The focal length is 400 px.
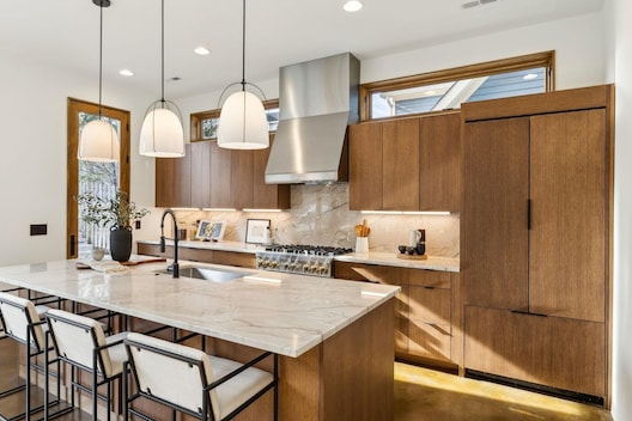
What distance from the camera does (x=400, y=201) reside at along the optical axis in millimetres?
3836

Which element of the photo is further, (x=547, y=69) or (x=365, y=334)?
(x=547, y=69)

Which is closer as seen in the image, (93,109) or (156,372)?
(156,372)

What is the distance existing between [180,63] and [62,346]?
11.0 ft

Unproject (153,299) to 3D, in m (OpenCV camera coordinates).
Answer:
(-0.85, 0.47, 2.03)

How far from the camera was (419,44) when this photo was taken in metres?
3.88

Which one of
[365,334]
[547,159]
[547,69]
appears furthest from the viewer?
[547,69]

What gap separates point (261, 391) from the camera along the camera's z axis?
1.67m

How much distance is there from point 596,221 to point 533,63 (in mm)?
1560

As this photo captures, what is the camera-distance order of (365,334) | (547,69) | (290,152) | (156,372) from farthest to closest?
(290,152), (547,69), (365,334), (156,372)

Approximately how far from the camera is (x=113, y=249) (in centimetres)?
308

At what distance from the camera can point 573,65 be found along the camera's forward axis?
337 cm

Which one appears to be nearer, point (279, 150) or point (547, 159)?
point (547, 159)

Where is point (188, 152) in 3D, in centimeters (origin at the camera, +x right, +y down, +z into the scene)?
(-176, -80, 535)

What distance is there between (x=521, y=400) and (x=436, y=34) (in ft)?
10.1

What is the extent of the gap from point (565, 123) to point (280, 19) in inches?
92.1

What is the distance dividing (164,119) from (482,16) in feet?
8.80

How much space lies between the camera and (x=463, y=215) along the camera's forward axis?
128 inches

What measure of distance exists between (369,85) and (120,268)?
304 cm

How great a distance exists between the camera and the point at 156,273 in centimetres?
285

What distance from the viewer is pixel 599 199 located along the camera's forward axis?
2.81 metres

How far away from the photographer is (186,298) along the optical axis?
81.3 inches

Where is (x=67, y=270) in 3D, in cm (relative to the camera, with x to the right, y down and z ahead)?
(-184, 45, 285)
